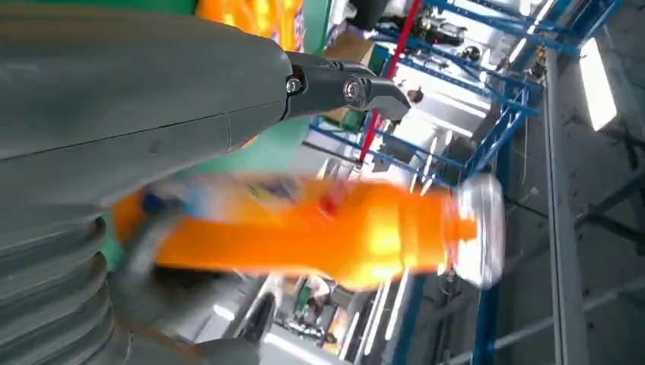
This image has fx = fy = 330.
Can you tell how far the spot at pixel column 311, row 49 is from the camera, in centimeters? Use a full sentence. Looking through the camera, the spot at pixel column 311, row 49 is about 91.0 centimeters away.
